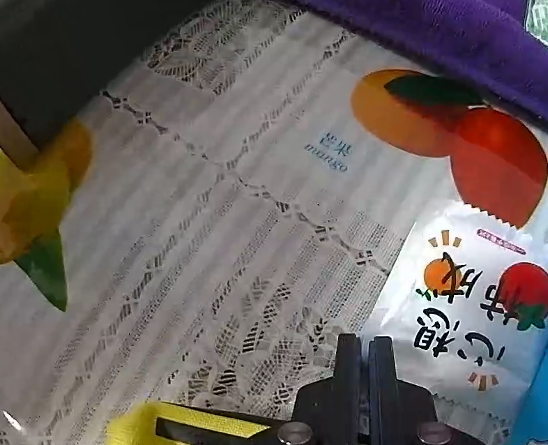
Operator: Work out how far the tablecloth at (215, 211) is from the camera's viewpoint.
Robot: Relative to the camera, the tablecloth at (215, 211) sits at a depth of 14.1 cm.
Operator: For this image, is the spot at (63, 24) less than 23 cm away from the camera?
Robot: yes
Operator: What depth would a depth sensor at the camera report for the spot at (82, 149)?
Robot: Seen from the camera, the spot at (82, 149) lies at a depth of 15.0 cm.
Operator: How much is the distance from the tablecloth at (215, 211) to the spot at (381, 280)?
Robot: Between the tablecloth at (215, 211) and the spot at (381, 280), the distance is 5.8 cm.
Operator: Distance of the spot at (192, 252) relative to the spot at (63, 24)?
Robot: The distance from the spot at (63, 24) to the spot at (192, 252) is 8.8 cm.
Operator: i need the depth for the spot at (192, 252)
Robot: From the look of it, the spot at (192, 252) is 13.6 cm from the camera.
